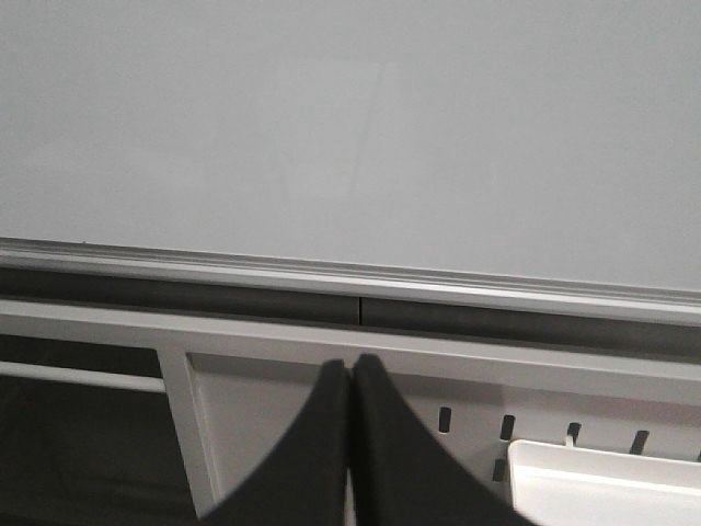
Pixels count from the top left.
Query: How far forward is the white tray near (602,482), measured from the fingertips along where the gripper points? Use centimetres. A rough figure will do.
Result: approx. 18 centimetres
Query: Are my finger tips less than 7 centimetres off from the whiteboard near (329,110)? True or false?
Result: false
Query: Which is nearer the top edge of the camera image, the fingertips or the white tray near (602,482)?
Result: the fingertips
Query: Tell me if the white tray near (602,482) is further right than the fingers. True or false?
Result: true
